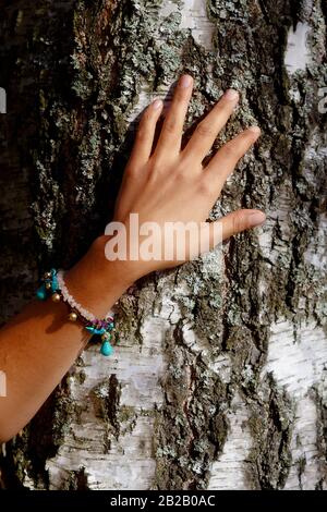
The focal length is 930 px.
How far away does the beaded bracelet at column 75, row 308 sit from the point where this was shot (cm)? Reply in plain English. -> The camera is 77.3 centimeters from the beaded bracelet at column 75, row 308.
How long is the beaded bracelet at column 75, row 308 in reality (cm)? Reply in plain English. -> Looks like 8.3 centimeters.
